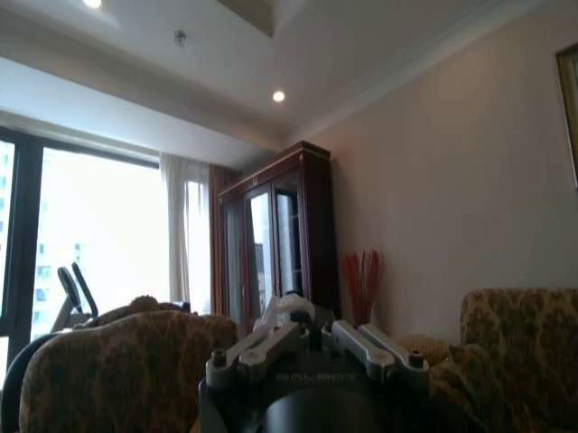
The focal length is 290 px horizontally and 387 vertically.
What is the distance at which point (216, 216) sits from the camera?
3964 mm

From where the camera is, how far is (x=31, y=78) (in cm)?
214.6

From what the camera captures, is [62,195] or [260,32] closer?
[260,32]

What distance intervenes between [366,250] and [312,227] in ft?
1.741

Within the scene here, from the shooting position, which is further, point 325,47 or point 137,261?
point 137,261

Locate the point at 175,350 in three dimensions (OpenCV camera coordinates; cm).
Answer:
(-61.6, 50.8, 154.2)

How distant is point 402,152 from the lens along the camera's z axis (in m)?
2.577

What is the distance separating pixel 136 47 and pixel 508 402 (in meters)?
2.957

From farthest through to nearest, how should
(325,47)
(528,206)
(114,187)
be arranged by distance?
(114,187)
(325,47)
(528,206)

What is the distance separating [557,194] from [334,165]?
1818 mm

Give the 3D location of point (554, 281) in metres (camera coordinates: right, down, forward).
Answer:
(1.587, 0.272, 1.766)

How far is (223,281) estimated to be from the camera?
12.410 feet

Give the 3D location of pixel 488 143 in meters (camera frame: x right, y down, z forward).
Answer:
(1.402, -0.421, 2.094)

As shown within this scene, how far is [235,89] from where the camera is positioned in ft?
9.560

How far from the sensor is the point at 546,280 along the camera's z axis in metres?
1.795

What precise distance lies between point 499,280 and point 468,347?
734 millimetres

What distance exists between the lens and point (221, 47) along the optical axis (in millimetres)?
2410

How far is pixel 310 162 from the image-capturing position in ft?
9.513

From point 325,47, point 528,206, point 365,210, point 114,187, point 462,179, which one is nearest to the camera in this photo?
point 528,206

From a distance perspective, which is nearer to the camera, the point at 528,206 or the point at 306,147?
the point at 528,206

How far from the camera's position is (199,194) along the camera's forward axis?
3.942 meters

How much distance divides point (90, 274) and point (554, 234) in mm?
4030

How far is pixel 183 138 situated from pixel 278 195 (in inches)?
44.15
